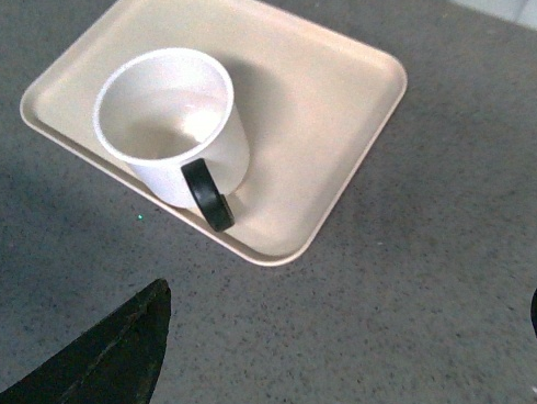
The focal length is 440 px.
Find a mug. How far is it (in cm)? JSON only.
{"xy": [166, 119], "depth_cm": 36.3}
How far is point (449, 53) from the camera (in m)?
0.416
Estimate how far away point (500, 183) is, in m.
0.352
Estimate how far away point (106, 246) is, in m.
0.344
